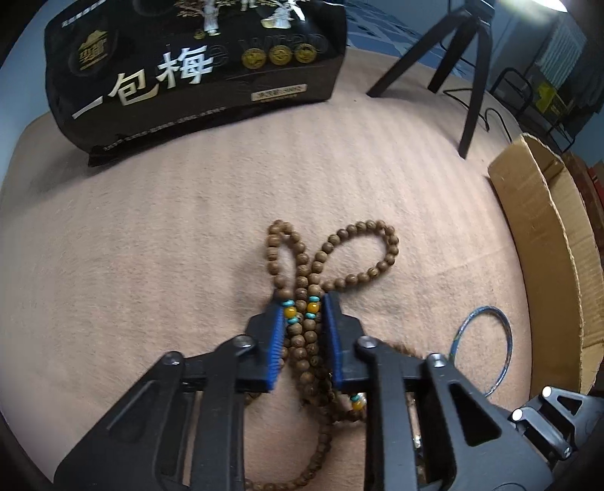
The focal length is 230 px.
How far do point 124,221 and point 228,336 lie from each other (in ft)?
0.333

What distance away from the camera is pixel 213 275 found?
0.380 feet

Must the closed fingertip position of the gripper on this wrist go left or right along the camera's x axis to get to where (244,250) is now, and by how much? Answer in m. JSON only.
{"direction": "left", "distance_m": 0.031}

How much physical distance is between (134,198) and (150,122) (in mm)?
60

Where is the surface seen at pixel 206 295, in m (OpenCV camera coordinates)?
(-0.050, 0.030, 0.111)

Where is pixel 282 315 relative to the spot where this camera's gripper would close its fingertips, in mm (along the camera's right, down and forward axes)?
(-9, 0, -32)

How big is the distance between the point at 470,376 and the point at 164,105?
0.926 feet

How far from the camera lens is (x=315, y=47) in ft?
0.438

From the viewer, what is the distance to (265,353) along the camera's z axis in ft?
0.243

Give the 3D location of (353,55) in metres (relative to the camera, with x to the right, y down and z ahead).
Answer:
(0.072, -0.257, 0.248)

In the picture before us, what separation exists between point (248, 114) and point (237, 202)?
87 mm

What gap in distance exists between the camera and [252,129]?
0.162 m

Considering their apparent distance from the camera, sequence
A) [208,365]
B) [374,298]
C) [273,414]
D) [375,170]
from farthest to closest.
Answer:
[375,170], [374,298], [273,414], [208,365]

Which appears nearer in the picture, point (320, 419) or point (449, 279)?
point (320, 419)

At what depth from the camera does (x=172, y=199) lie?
13.1 centimetres

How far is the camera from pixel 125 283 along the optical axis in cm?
10.5

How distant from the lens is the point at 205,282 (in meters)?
0.114

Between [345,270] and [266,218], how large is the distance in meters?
0.053

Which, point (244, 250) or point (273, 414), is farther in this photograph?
point (244, 250)

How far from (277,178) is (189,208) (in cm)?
5.9

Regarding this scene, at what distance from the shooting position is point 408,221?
5.65 inches

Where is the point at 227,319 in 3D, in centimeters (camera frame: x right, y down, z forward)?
(-3.8, 4.1, 10.8)

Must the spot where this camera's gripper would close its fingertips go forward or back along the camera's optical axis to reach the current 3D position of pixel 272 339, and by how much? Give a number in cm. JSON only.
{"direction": "back", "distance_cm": 5.0}

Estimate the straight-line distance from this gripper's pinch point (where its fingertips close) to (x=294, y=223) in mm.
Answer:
43

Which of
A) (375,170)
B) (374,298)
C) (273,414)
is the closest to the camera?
(273,414)

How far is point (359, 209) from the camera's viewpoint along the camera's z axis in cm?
14.2
